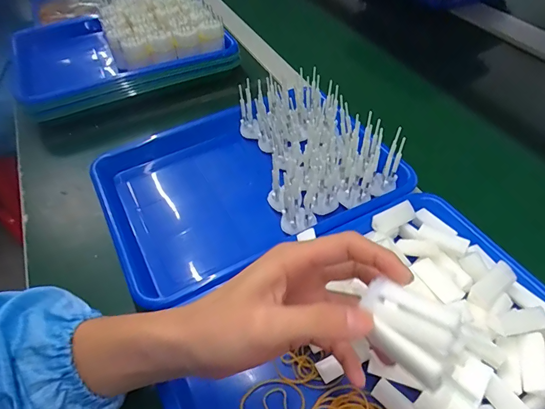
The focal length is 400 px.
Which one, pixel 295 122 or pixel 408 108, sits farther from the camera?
pixel 408 108

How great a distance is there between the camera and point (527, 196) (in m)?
0.620

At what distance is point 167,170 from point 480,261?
39.5 cm

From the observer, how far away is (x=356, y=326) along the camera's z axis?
0.222m

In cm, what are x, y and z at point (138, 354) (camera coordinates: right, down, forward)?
(-8.7, 9.8, 26.2)

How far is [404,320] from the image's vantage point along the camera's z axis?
0.717 feet

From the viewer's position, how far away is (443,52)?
0.979m

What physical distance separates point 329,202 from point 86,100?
391 mm

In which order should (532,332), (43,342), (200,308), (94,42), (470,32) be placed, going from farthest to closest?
(470,32), (94,42), (532,332), (43,342), (200,308)

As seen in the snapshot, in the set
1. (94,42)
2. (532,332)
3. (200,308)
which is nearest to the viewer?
(200,308)

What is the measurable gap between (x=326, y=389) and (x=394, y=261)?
149 millimetres

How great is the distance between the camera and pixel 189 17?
2.047 feet

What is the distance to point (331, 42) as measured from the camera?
110.4 cm

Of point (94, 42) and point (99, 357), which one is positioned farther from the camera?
point (94, 42)

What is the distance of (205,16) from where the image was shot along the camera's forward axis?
635 mm

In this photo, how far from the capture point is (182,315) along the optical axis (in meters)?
0.256

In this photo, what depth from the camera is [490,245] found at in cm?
38.4

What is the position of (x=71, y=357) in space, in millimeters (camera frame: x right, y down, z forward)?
(-139, 106, 278)

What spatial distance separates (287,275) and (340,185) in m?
0.224

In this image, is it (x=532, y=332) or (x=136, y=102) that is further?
(x=136, y=102)

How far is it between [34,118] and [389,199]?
1.641 ft

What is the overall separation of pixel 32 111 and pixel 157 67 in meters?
0.185

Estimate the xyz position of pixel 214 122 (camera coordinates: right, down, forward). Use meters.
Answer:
(-0.079, -0.112, 0.549)
